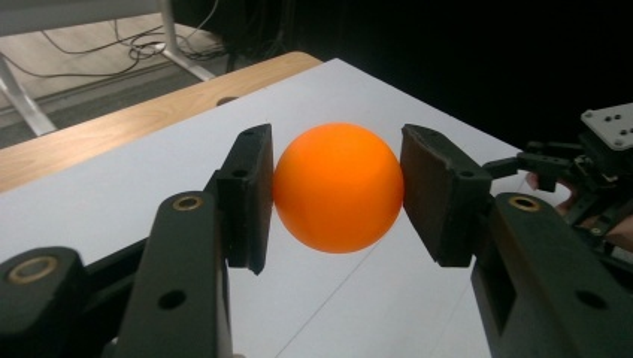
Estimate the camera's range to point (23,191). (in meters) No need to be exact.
0.32
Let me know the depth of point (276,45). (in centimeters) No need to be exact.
161
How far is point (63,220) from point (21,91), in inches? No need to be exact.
64
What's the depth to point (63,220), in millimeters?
304
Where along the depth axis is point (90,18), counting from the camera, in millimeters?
1545
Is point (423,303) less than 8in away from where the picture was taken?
No
